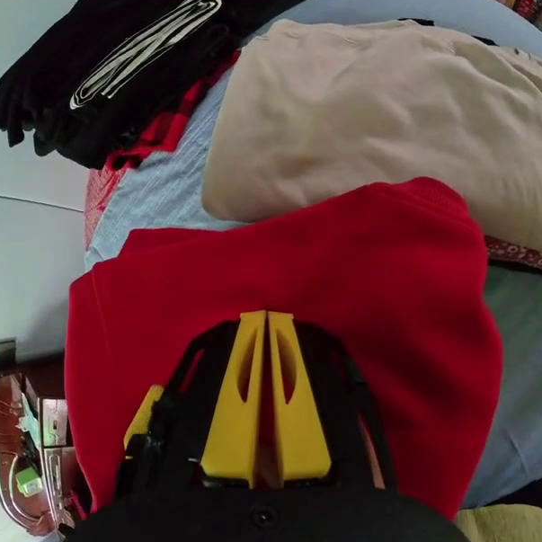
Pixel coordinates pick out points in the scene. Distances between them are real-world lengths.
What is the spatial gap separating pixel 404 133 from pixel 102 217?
0.58 meters

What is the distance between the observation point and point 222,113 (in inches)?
9.23

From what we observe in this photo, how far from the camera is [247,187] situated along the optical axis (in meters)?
0.22

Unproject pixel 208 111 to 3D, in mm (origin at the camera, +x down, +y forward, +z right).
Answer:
(-285, 393, -108)

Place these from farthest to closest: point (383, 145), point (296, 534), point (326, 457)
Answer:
point (383, 145)
point (326, 457)
point (296, 534)

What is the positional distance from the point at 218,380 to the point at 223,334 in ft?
0.08

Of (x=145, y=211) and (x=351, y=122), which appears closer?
(x=351, y=122)

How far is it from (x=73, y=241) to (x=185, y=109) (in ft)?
1.84

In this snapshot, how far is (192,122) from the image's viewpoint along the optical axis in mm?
405

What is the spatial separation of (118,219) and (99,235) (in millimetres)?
78

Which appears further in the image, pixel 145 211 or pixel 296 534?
pixel 145 211

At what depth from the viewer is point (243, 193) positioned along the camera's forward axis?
0.719ft

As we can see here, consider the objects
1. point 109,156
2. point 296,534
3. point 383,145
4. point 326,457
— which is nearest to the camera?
point 296,534

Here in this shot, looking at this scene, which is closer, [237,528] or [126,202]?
[237,528]

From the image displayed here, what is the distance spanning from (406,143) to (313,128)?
7.7 cm

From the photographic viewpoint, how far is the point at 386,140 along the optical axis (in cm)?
18.1

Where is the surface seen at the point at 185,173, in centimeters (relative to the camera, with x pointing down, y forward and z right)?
(-16.8, 39.7, -14.2)

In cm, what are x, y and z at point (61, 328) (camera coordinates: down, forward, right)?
(18.1, 75.6, -82.9)

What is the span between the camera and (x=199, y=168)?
0.39 meters

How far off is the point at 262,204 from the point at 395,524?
0.718 feet

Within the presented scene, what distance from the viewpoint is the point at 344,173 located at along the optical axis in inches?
7.54

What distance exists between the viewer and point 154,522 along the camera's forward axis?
0.101 feet

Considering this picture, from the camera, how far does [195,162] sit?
39.2cm
